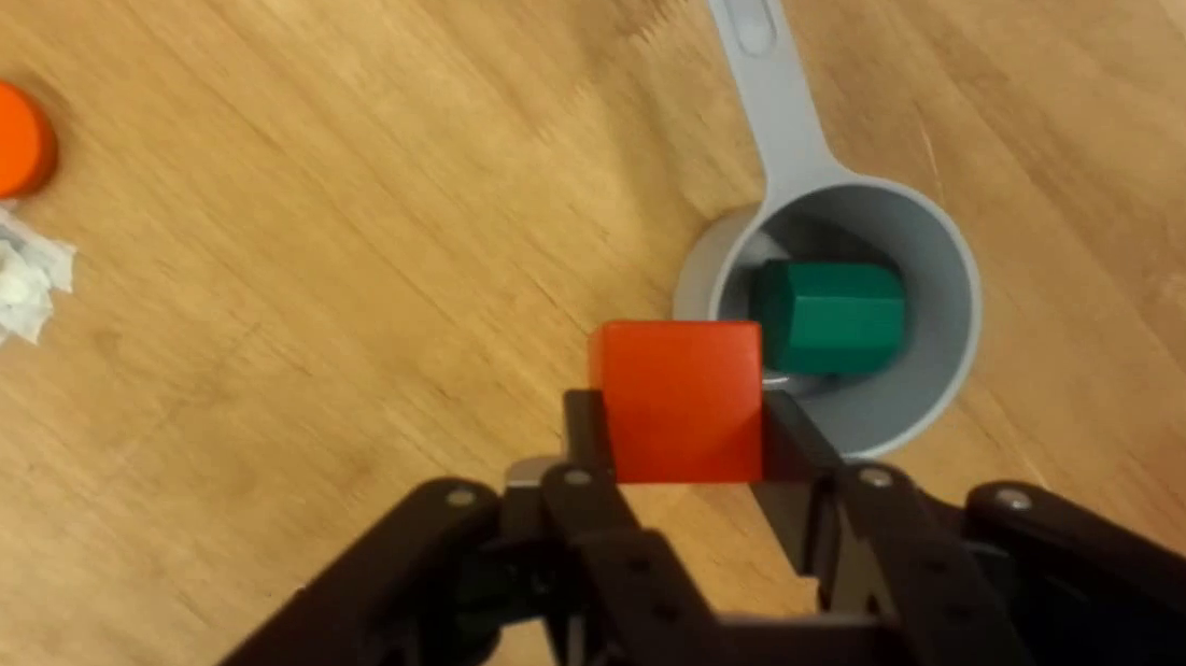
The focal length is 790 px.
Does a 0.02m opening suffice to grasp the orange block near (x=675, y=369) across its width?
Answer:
no
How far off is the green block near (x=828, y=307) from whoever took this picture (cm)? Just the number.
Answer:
24.7
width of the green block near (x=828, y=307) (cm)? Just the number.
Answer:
4.8
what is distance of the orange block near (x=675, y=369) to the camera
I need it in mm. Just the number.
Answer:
159
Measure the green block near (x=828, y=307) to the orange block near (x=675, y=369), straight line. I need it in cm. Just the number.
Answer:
10.9
